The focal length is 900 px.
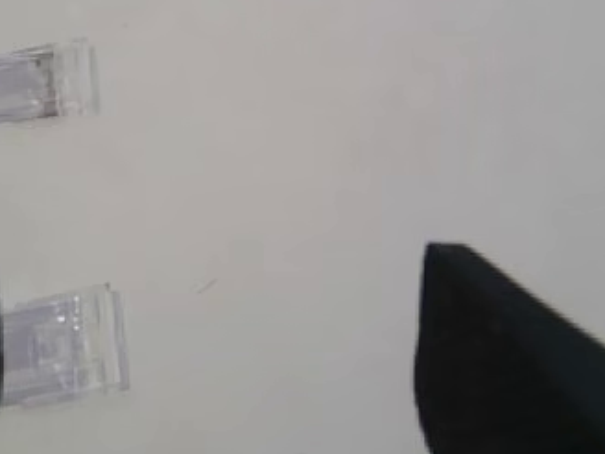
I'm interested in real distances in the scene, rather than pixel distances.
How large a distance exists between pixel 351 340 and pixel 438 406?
0.731 feet

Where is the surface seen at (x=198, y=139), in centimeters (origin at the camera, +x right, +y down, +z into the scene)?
(-4.4, -3.7, 38.0)

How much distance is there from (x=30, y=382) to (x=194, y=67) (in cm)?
15.7

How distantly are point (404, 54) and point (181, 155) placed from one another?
0.115m

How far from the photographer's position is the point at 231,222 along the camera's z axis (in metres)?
0.361

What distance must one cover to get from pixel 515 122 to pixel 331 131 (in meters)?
0.079

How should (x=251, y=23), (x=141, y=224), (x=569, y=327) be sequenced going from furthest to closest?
(x=251, y=23), (x=141, y=224), (x=569, y=327)

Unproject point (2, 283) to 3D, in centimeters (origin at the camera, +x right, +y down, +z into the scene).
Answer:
(-11.5, 2.2, 34.1)

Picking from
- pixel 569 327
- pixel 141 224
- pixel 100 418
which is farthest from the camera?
pixel 141 224

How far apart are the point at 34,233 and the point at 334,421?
0.446 feet

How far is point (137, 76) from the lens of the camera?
39.5 centimetres

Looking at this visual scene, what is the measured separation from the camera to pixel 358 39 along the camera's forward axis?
0.414m

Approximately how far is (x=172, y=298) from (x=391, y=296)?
83mm

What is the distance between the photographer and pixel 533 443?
90mm

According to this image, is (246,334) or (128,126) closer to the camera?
(246,334)

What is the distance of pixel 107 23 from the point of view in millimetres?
411

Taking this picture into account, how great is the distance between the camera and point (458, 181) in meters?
0.378

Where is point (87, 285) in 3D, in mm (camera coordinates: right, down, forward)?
(-82, 22, 343)

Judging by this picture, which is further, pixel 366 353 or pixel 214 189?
pixel 214 189

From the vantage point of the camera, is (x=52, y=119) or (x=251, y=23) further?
(x=251, y=23)

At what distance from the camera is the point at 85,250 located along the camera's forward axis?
0.350m

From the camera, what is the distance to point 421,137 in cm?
38.8

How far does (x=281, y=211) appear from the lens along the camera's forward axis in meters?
0.365
